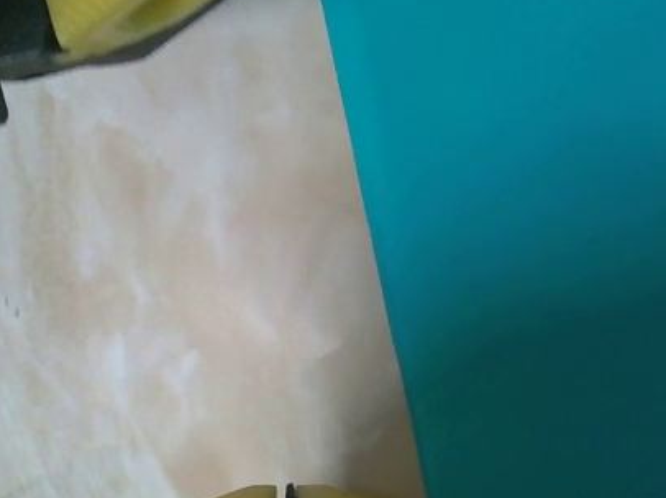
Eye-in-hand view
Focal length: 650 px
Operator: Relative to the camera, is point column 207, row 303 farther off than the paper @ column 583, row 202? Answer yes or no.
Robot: yes
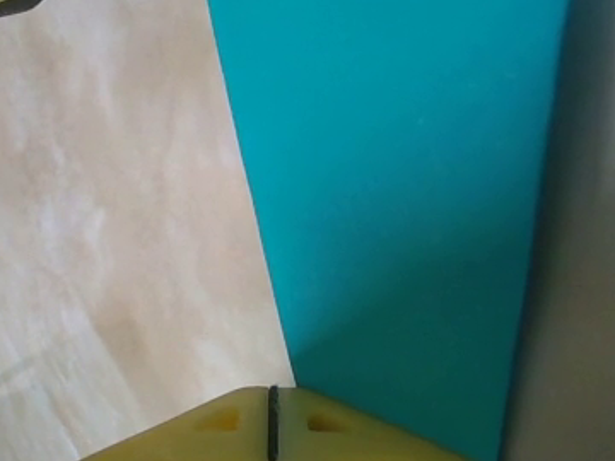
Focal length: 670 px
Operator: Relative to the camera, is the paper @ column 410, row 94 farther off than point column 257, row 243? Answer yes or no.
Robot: no
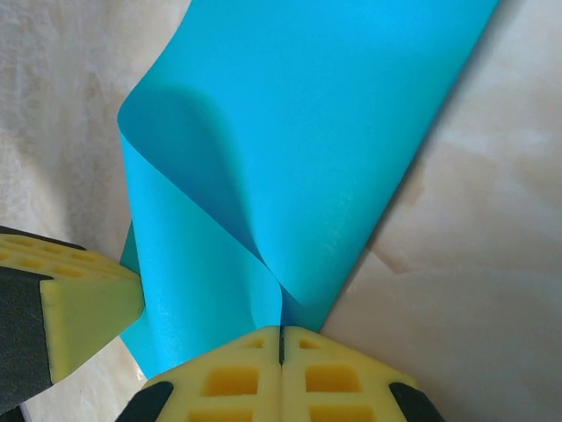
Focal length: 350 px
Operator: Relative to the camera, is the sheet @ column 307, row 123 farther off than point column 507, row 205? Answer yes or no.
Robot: yes
